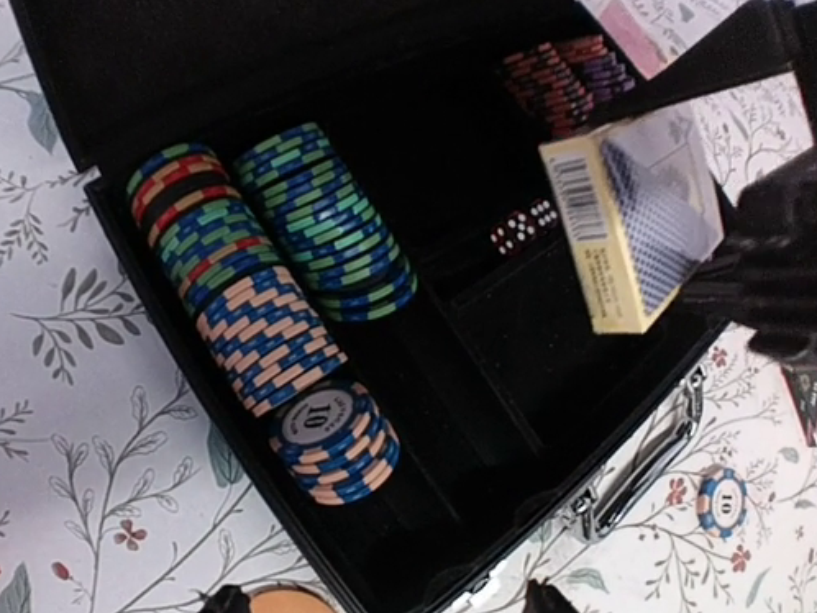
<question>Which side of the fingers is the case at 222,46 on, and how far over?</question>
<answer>6 centimeters left.</answer>
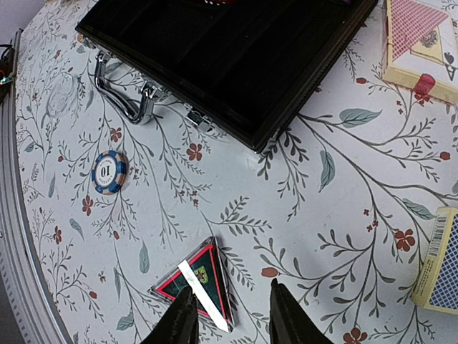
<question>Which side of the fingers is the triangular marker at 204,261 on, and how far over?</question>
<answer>2 centimeters left.</answer>
